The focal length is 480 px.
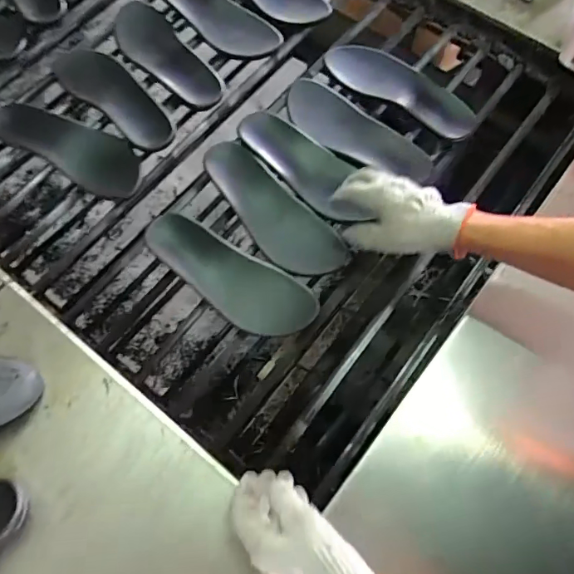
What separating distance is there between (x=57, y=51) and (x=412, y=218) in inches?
25.88

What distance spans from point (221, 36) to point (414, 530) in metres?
0.885

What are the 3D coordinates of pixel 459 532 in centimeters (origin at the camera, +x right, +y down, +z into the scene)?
(27.8, 39.5, 77.3)

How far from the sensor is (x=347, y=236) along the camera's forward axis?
0.573 m

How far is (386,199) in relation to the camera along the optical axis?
0.527 m

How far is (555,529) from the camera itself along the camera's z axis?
2.405 feet

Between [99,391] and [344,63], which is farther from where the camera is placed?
[344,63]

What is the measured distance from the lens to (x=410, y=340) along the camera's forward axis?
2.799ft

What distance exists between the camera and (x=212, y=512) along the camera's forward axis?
1.733 feet

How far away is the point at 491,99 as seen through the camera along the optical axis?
2.539 feet

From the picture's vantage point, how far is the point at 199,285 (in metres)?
0.613

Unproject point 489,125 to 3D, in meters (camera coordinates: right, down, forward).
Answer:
(0.354, -0.282, 0.848)

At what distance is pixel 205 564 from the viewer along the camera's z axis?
0.512m

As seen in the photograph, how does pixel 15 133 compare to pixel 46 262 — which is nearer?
pixel 15 133

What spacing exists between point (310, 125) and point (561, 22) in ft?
1.460

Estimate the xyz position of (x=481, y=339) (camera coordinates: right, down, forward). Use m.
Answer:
(0.246, 0.066, 0.612)

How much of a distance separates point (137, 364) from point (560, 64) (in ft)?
3.807

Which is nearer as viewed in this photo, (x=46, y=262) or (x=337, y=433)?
(x=337, y=433)

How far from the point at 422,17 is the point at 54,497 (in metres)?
0.894

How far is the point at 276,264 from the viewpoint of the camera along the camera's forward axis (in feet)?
2.119

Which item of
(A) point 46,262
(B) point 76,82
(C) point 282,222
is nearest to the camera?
(C) point 282,222

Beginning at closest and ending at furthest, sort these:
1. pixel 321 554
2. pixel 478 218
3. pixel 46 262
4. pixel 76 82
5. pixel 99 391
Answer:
pixel 321 554
pixel 478 218
pixel 99 391
pixel 76 82
pixel 46 262

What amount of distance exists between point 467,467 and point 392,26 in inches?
32.37
